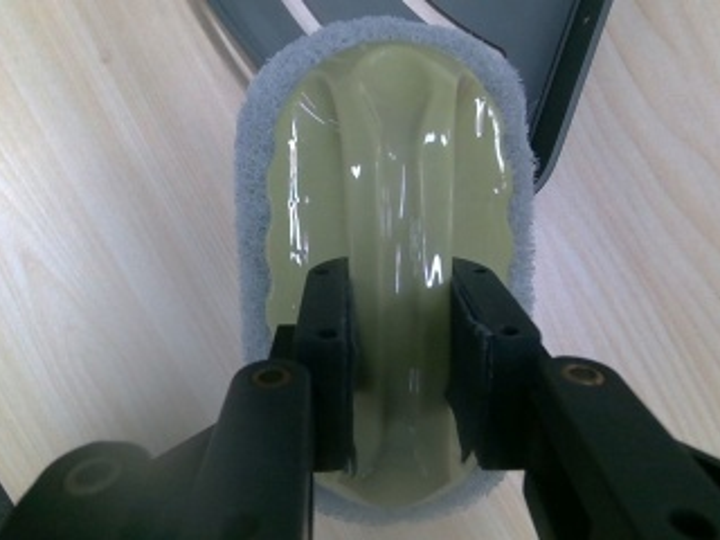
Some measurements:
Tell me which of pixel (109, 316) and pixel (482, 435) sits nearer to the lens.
pixel (482, 435)
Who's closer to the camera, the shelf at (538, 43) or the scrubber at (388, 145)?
the scrubber
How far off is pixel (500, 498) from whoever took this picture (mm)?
~240 millimetres
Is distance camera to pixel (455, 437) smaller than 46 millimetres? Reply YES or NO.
NO
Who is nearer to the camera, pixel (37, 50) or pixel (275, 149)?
pixel (275, 149)
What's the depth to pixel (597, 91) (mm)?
~217 millimetres
